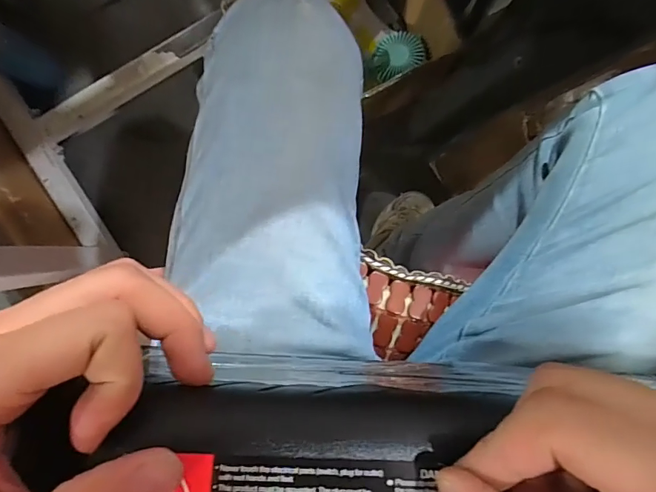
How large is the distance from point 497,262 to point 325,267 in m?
0.148

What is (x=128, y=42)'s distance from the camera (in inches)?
34.90

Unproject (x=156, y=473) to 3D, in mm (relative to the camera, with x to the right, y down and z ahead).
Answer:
(-51, 67, 132)

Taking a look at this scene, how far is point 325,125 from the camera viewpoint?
307mm

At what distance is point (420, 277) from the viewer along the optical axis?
39.0 centimetres

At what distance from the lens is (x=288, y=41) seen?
0.956 feet

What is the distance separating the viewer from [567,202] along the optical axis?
32.6cm

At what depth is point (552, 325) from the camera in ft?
1.010

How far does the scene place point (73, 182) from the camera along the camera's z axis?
79.3cm

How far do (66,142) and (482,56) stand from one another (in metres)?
0.841

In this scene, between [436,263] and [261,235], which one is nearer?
[261,235]

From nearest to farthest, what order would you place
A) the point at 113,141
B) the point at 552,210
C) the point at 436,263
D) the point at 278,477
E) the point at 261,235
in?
the point at 278,477 < the point at 261,235 < the point at 552,210 < the point at 436,263 < the point at 113,141

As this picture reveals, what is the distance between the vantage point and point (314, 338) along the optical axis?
298 mm

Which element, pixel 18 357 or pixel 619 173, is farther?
pixel 619 173

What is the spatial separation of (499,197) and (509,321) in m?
0.152

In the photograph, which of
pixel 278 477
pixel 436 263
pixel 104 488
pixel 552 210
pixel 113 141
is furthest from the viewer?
pixel 113 141

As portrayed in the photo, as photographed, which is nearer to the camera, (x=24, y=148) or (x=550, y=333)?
(x=550, y=333)

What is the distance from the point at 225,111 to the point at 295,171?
62 millimetres

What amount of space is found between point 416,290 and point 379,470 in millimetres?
247

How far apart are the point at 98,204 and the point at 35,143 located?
0.501ft

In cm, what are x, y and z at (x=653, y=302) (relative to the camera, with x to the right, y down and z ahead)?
(21.5, 3.7, 29.4)

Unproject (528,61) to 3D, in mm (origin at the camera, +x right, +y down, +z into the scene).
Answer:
(396, -363, 876)

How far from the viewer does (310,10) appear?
31.1 cm
